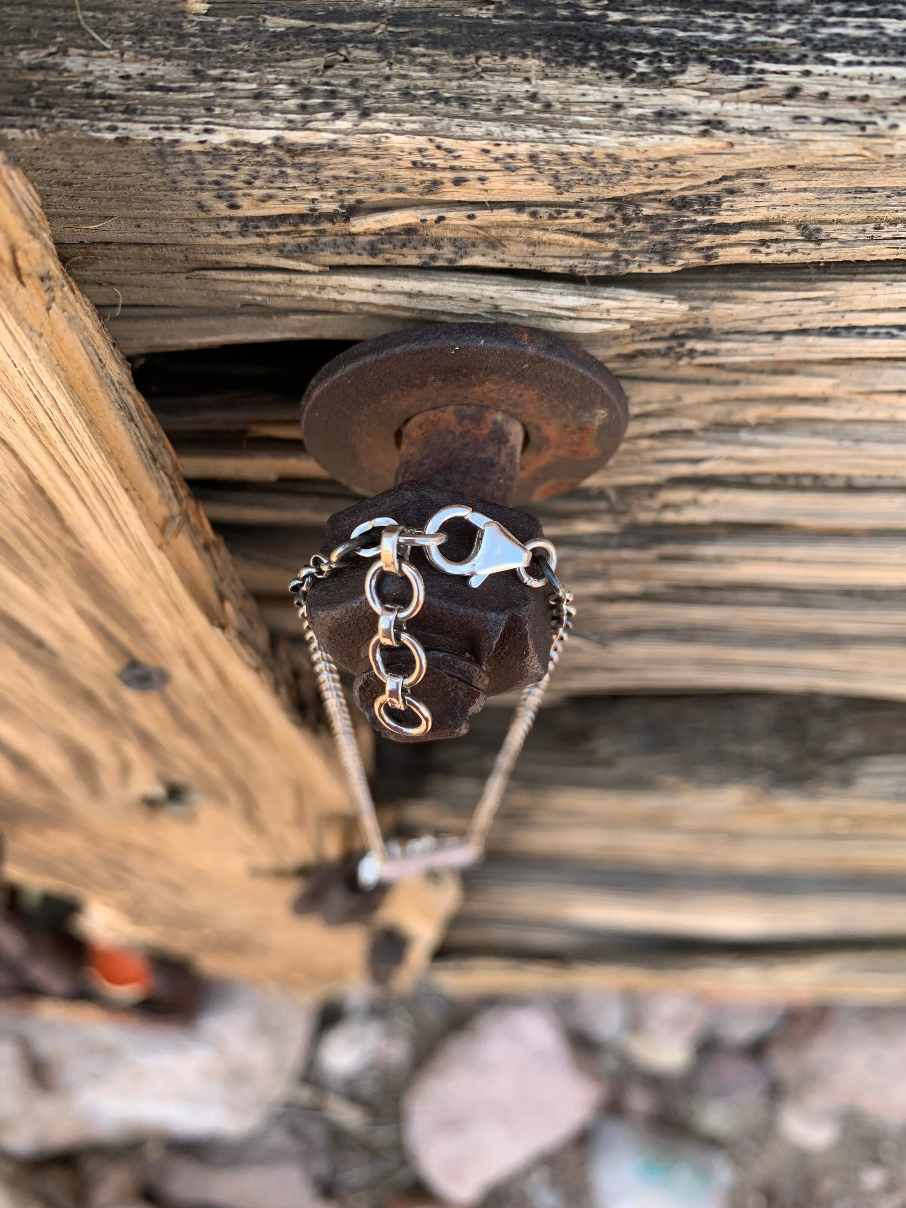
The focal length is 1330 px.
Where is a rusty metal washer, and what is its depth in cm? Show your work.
Pixel: (464, 376)
Edges: (302, 400), (626, 402)
Span in the image = sqrt((626 - 302)^2 + (402 - 400)^2) = 324 px
Real span ≈ 5.6 cm
Depth = focal length * real span / span in the image = 1330 * 5.6 / 324 = 23.0 cm
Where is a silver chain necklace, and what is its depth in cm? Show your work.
Pixel: (399, 686)
Edges: (406, 875), (442, 509)
Span in the image = sqrt((442 - 406)^2 + (875 - 509)^2) = 368 px
Real span ≈ 6.1 cm
Depth = focal length * real span / span in the image = 1330 * 6.1 / 368 = 22.0 cm
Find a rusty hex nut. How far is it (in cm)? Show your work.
Pixel: (446, 617)
Edges: (325, 533), (535, 680)
Span in the image = sqrt((535 - 325)^2 + (680 - 533)^2) = 256 px
Real span ≈ 4.1 cm
Depth = focal length * real span / span in the image = 1330 * 4.1 / 256 = 21.3 cm
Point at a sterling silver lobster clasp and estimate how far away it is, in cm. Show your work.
Pixel: (487, 549)
Edges: (425, 531), (555, 565)
Span in the image = sqrt((555 - 425)^2 + (565 - 531)^2) = 134 px
Real span ≈ 2.1 cm
Depth = focal length * real span / span in the image = 1330 * 2.1 / 134 = 20.8 cm
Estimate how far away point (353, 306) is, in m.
0.23
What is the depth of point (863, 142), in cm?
19.9
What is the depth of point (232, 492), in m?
0.28
